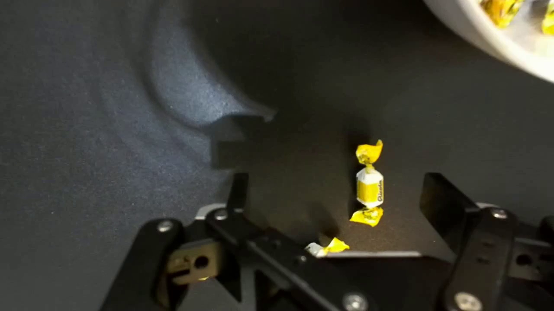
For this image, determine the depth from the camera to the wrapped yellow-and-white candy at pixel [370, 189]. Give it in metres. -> 0.200 metres
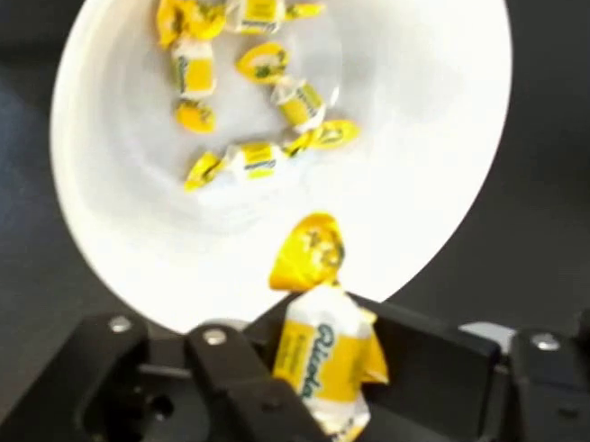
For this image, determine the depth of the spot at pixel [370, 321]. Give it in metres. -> 0.139 metres
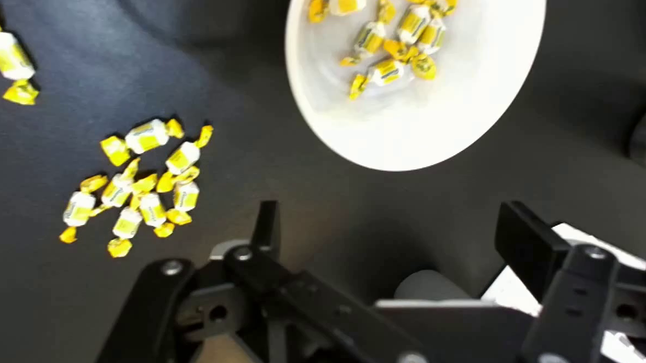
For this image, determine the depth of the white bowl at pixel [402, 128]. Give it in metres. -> 0.296 metres
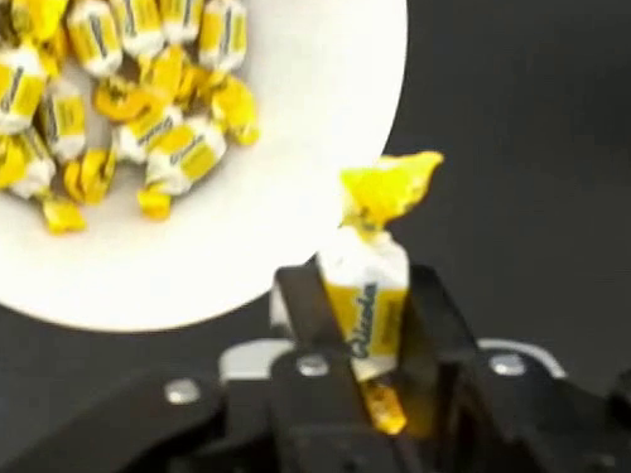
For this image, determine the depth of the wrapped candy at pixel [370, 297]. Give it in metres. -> 0.162 metres
